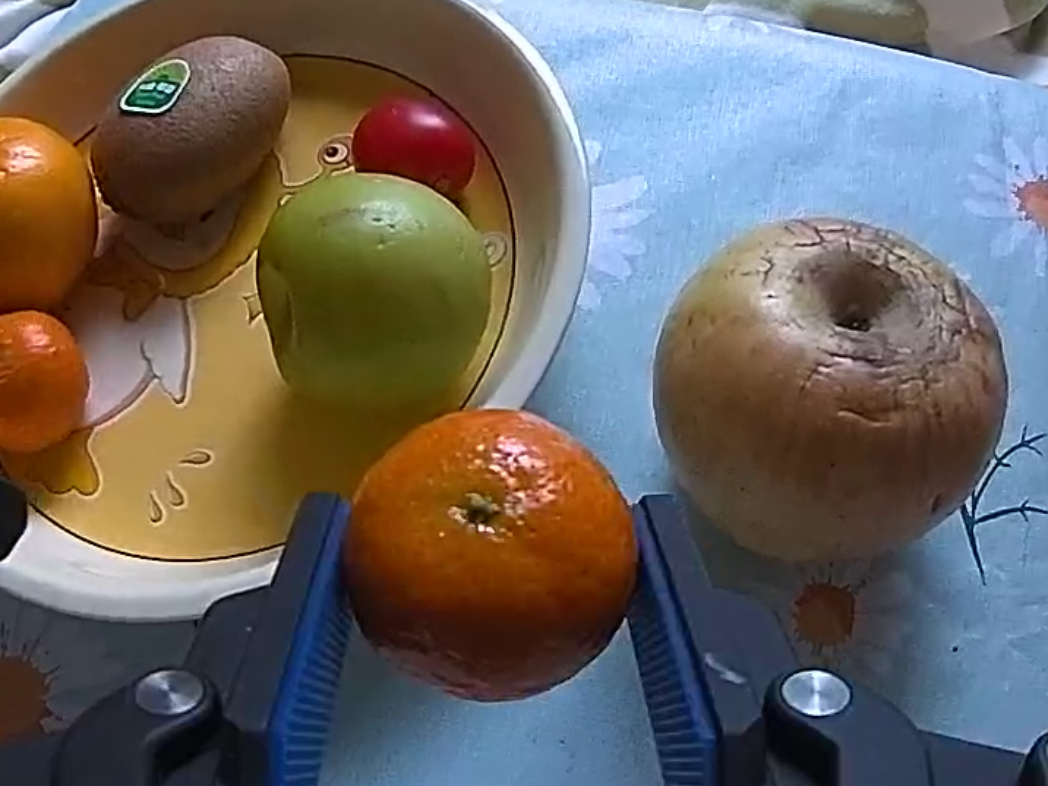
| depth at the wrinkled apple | 6 in. |
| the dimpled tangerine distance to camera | 4 in. |
